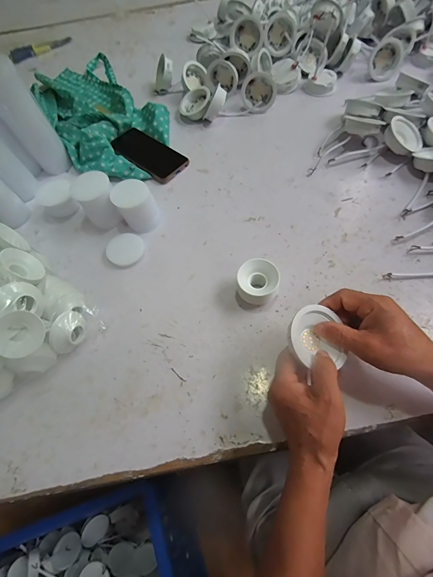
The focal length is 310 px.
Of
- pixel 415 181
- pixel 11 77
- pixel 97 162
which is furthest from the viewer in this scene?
pixel 97 162

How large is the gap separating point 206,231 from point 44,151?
0.344 meters

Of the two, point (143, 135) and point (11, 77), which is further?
point (143, 135)

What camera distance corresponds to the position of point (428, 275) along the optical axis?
0.438m

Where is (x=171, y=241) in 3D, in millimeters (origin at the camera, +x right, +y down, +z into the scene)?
(-74, -78, 509)

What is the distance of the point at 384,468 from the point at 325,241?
1.124 ft

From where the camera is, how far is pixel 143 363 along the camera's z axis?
1.376ft

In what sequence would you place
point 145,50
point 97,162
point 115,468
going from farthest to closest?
point 145,50, point 97,162, point 115,468

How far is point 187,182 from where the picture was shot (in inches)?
22.59

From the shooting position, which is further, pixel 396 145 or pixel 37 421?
pixel 396 145

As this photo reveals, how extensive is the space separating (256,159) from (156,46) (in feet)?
1.671

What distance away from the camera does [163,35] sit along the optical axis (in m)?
0.827

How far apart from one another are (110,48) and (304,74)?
0.530 meters

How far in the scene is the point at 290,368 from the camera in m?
0.323

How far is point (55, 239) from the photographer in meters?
0.535

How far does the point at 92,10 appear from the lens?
1.044 metres

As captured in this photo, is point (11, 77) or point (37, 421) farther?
point (11, 77)

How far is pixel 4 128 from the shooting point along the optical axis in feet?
1.713

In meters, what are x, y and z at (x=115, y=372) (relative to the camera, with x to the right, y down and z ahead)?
(-0.137, 0.114, 0.417)

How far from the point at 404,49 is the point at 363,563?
89.9cm

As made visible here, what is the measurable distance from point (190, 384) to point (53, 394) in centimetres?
18.4

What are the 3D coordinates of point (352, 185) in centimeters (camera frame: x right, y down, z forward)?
(23.9, -18.1, 53.9)

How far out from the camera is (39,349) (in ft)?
1.264
